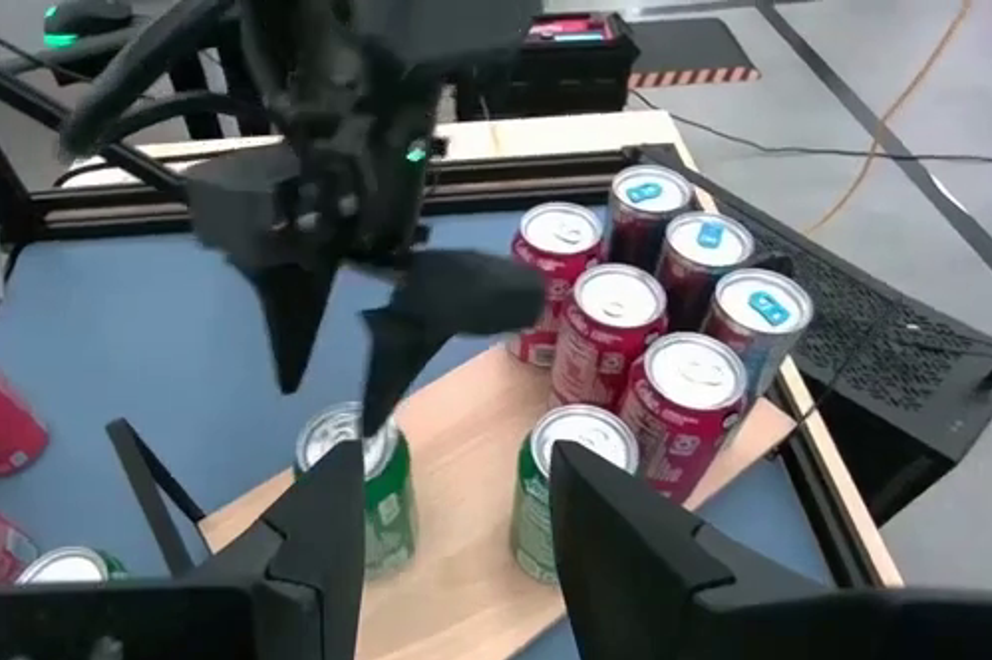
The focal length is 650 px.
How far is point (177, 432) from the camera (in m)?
0.559
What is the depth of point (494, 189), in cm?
72.6
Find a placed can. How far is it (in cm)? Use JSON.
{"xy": [581, 424], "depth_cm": 34.4}
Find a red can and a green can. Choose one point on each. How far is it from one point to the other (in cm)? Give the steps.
Red can: pixel (686, 378), depth ≈ 35.9 cm
Green can: pixel (382, 537), depth ≈ 38.7 cm
Difference across the image ≈ 19.7 cm
Depth difference = 38.7 − 35.9 = 2.8 cm
Distance = √(difference across the image² + depth difference²) = √(19.7² + 2.8²) = 19.9 cm
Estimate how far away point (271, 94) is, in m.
0.263
